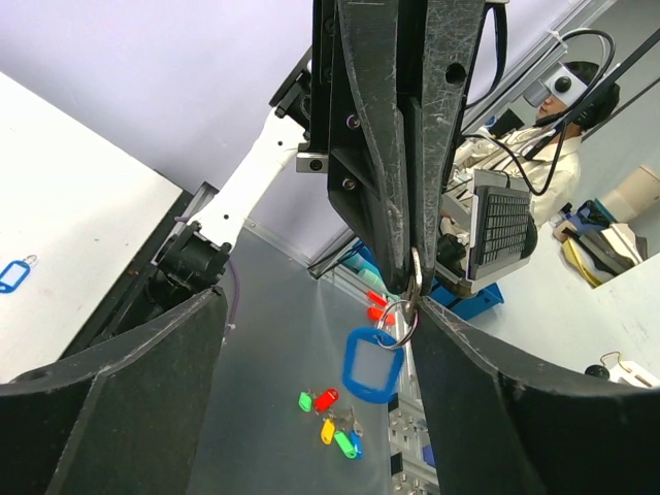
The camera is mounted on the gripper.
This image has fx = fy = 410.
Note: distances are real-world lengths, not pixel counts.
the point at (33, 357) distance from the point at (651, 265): 258.9 cm
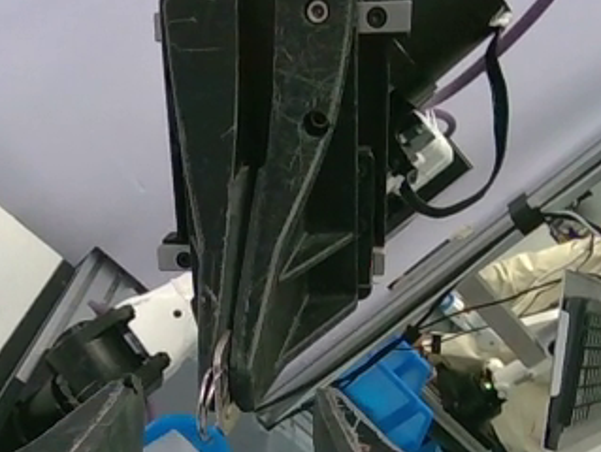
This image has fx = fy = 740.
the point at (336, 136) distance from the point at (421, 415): 98.4 cm
